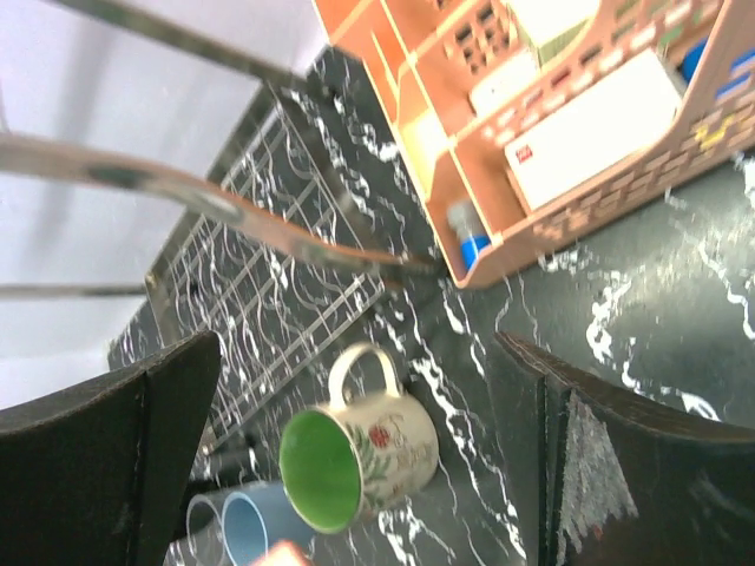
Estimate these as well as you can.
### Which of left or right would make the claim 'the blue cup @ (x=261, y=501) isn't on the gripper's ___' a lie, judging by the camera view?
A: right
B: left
B: left

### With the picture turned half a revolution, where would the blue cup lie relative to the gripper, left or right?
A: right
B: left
A: right

